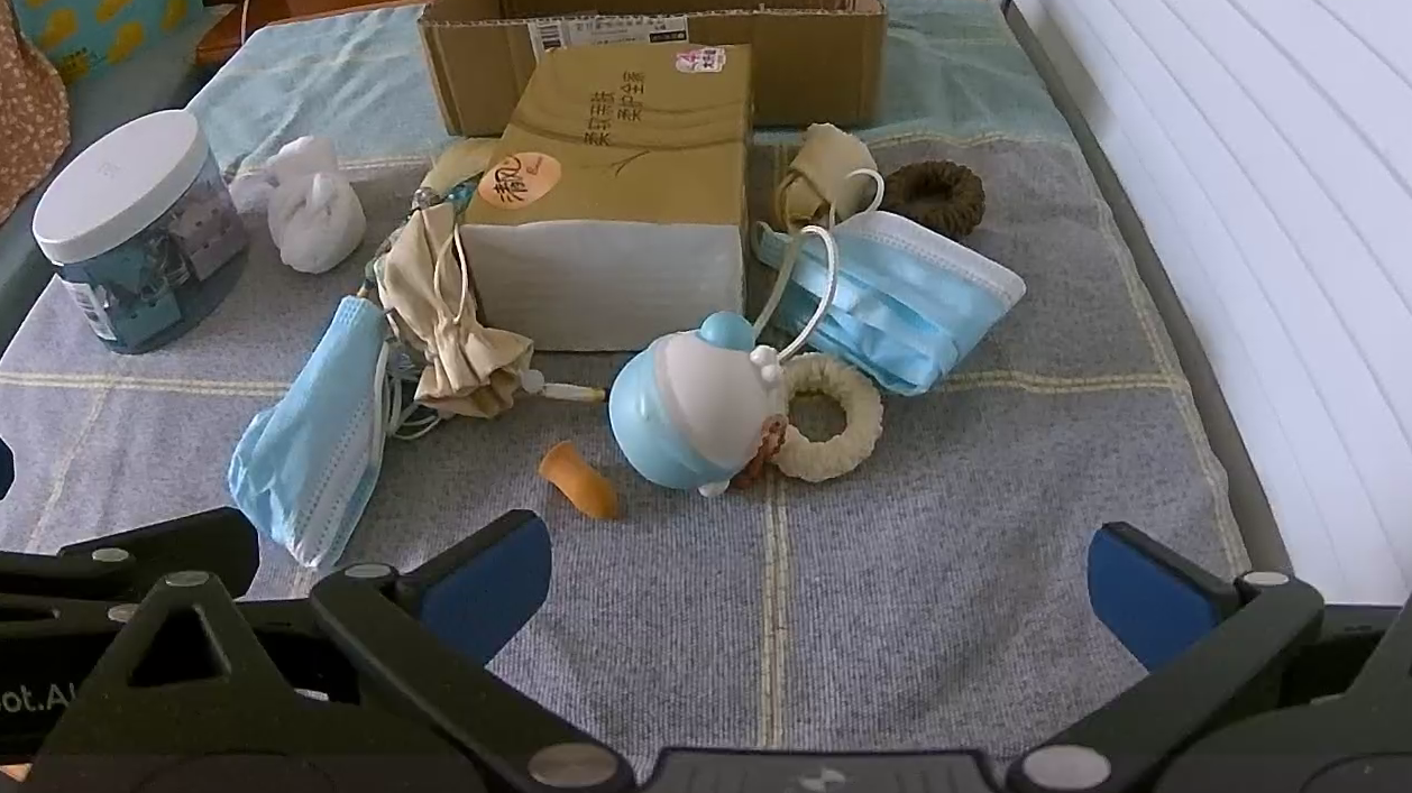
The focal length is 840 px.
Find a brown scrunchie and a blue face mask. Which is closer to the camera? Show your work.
Brown scrunchie: at (941, 196), depth ~ 34.0 cm
Blue face mask: at (304, 464), depth ~ 22.4 cm
Comparison: 22.4 < 34.0
Answer: blue face mask
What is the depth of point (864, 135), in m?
0.400
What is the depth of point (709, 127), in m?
0.296
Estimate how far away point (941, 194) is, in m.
0.340
